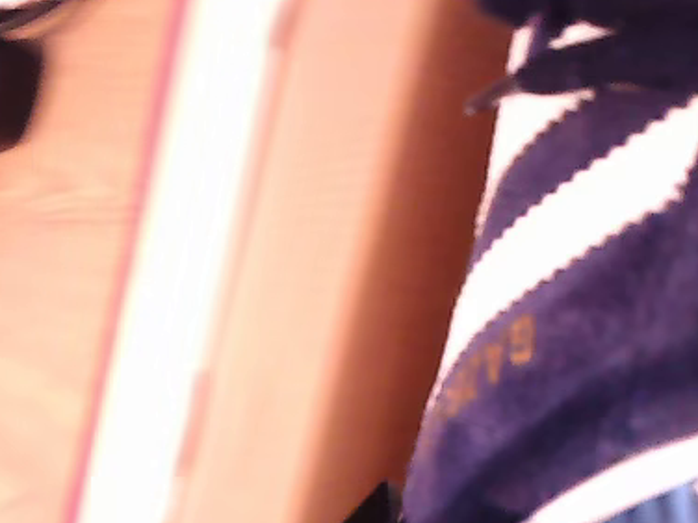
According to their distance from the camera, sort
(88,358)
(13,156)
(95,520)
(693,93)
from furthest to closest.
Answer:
(13,156)
(88,358)
(95,520)
(693,93)

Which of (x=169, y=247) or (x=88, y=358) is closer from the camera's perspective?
(x=169, y=247)

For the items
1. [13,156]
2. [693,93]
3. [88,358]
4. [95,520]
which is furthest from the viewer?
[13,156]

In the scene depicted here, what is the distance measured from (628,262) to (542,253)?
1.1 cm

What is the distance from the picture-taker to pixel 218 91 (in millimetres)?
364

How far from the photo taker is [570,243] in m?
0.096

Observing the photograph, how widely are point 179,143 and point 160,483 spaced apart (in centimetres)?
14.5

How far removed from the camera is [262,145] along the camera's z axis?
0.366 m

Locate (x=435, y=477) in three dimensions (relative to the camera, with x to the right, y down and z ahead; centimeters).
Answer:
(1.0, 2.6, 9.7)

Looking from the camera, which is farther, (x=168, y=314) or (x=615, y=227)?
(x=168, y=314)

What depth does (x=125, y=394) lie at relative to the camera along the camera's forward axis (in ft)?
1.193

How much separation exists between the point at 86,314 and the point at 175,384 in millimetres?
115

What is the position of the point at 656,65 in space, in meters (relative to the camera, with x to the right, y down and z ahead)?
(0.035, -0.022, 0.096)

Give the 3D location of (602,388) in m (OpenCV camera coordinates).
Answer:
(0.026, 0.013, 0.086)

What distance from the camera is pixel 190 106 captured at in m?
0.363

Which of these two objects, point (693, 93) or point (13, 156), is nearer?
point (693, 93)

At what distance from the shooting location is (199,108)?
0.364 meters

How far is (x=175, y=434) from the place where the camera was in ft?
1.199

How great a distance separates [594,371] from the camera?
8.7 centimetres

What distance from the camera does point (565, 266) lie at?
0.311 ft

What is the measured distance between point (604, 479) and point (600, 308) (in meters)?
0.019

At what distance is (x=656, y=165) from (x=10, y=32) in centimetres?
51.6

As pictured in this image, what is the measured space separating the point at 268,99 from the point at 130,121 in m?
0.126
